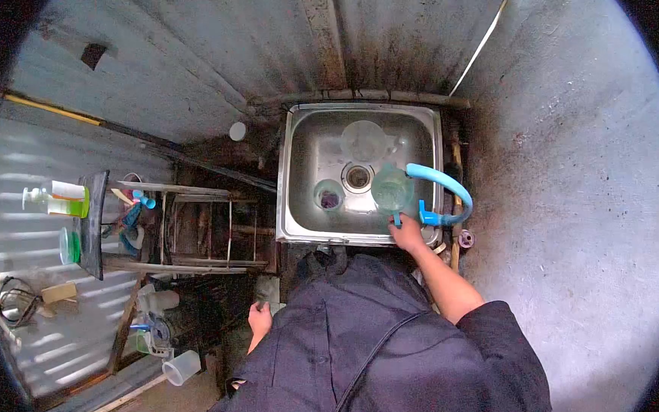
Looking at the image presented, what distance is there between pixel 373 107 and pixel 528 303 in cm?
66.3

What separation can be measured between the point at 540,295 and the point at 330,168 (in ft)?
2.298

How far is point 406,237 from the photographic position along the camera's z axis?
546 millimetres

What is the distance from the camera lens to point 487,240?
0.488 m

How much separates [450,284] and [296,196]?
57.8cm

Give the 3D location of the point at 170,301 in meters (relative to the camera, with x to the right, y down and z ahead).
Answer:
(-0.720, 0.416, 0.804)

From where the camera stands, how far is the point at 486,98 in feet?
1.530

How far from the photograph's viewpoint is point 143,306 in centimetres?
76.6

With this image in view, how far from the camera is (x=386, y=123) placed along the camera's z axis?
2.325 feet

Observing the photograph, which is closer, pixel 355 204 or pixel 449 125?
pixel 449 125

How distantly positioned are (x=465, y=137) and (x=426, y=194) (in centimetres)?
22.7

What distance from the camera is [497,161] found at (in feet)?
1.468

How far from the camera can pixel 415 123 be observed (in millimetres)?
678

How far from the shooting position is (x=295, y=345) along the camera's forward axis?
23.8 cm

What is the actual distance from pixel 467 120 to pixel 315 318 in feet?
2.194

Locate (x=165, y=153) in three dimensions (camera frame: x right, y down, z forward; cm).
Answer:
(-97.7, -32.7, 111.8)

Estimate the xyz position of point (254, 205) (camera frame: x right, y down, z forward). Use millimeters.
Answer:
(-425, -6, 1270)

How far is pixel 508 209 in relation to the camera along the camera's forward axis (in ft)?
1.310

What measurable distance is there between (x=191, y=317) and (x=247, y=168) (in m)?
0.816
